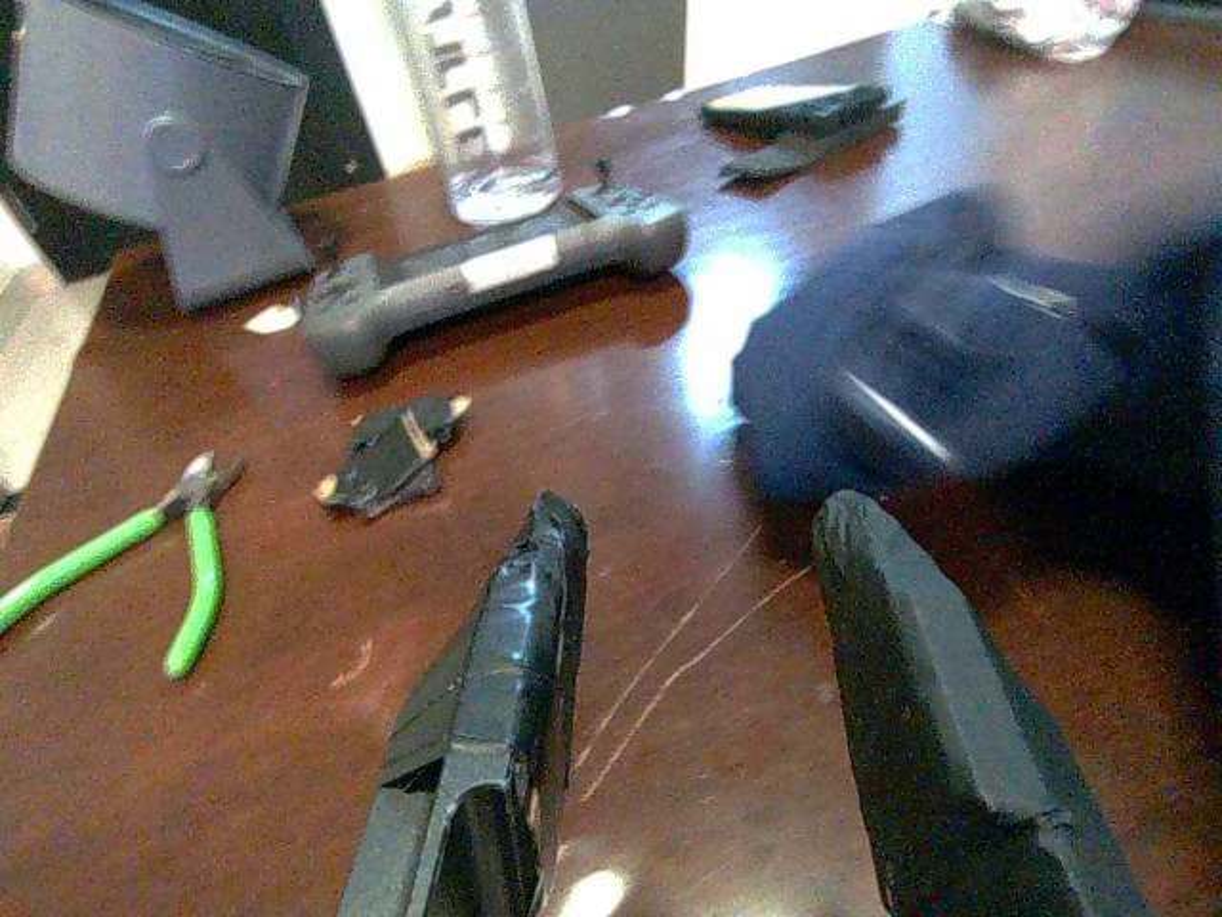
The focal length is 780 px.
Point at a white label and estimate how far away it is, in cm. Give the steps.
Pixel: (485, 272)
Endpoints: (465, 278), (556, 248)
Span in the image = sqrt((556 - 465)^2 + (278 - 248)^2) = 96 px
Actual span ≈ 4.8 cm
Distance from the camera = focal length * actual span / span in the image = 780 * 4.8 / 96 = 39.0 cm
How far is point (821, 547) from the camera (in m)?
0.105
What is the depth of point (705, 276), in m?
0.415
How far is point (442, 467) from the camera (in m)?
0.327
